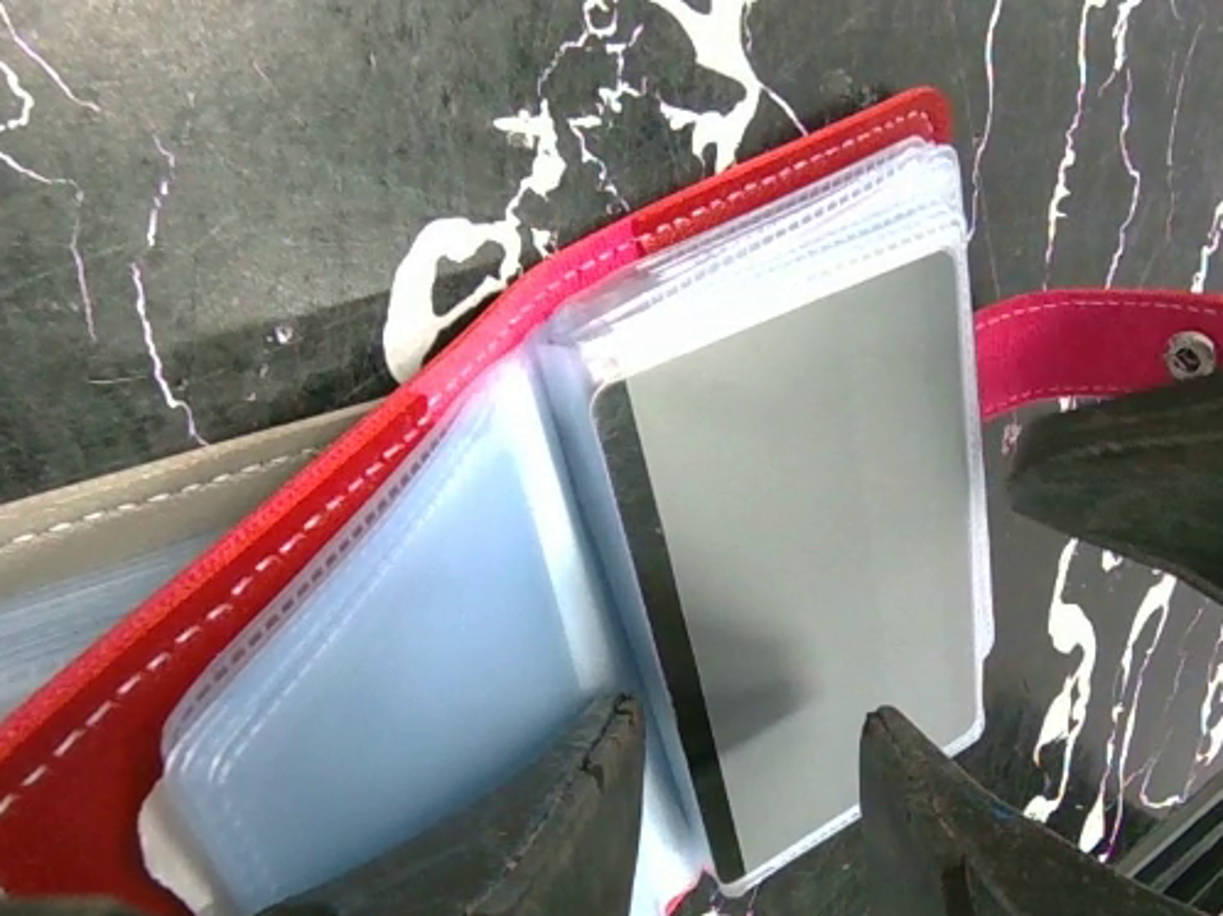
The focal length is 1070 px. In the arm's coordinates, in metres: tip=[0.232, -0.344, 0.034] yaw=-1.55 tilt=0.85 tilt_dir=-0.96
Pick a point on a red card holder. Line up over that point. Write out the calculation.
Red card holder: at (25, 821)
Where the gripper would land: (738, 721)
Offset right in the image ≈ -0.082 m
Offset up in the image ≈ 0.035 m, ignoring height (the point only appears below the landing spot because of the viewpoint)
Image right, in the arm's axes = (cos(yaw), sin(yaw)) = (cos(-1.55), sin(-1.55)) = (0.021, -1.000)
Image up, in the arm's axes = (-sin(yaw), cos(yaw)) = (1.000, 0.021)
Move = offset right · image right + offset up · image up = -0.082 · (0.021, -1.000) + 0.035 · (1.000, 0.021) = (0.033, 0.083) m
New position = tip + move = (0.232, -0.344) + (0.033, 0.083) = (0.265, -0.261) m
Distance to move = √(0.033² + 0.083²) = 0.089 m
Lined up to begin with (within 0.02 m)? 0.089 ≥ 0.02, so no
